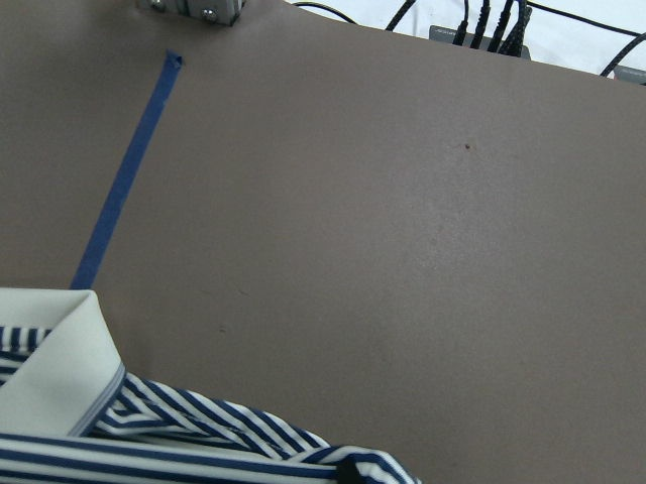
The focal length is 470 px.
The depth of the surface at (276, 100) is 285 mm.
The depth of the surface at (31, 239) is 240 mm.
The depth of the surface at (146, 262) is 240 mm.
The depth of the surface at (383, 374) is 230 mm.
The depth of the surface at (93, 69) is 282 mm.
